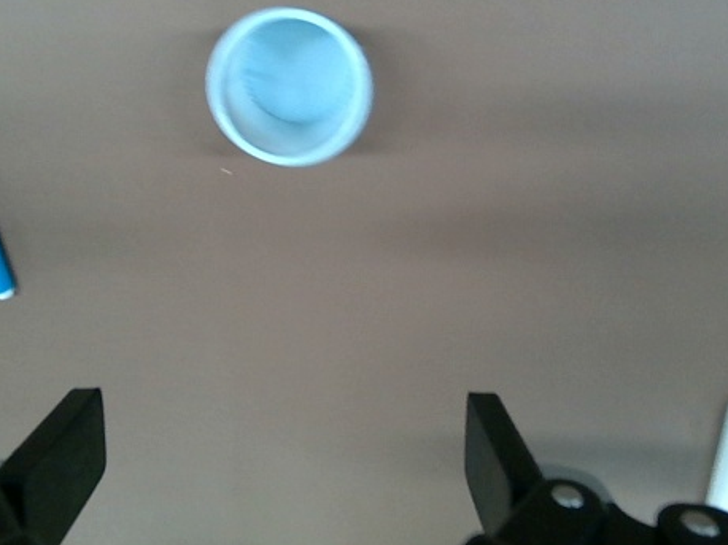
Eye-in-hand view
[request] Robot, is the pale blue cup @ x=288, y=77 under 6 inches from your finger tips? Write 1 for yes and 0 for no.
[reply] 0
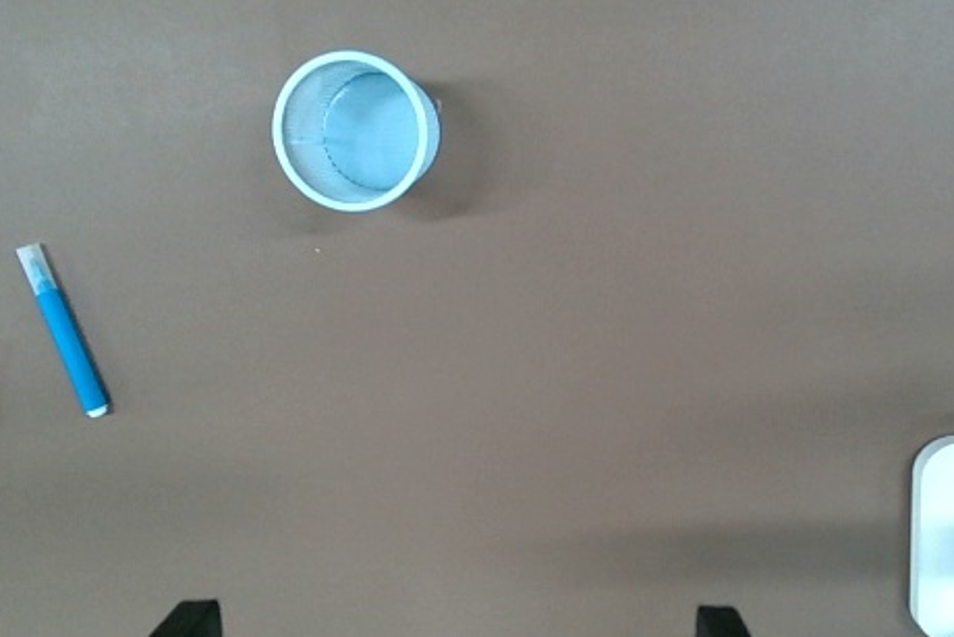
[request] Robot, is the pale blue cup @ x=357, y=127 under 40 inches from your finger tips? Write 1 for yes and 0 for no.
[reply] 1
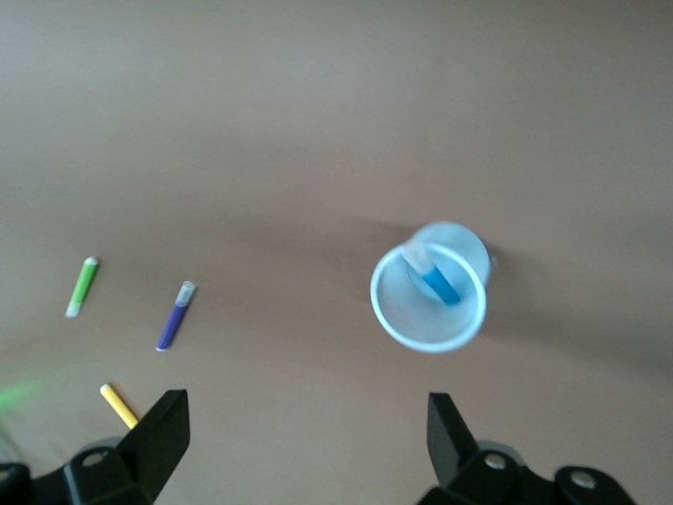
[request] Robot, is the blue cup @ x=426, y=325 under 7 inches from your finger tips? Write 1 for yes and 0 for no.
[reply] 0
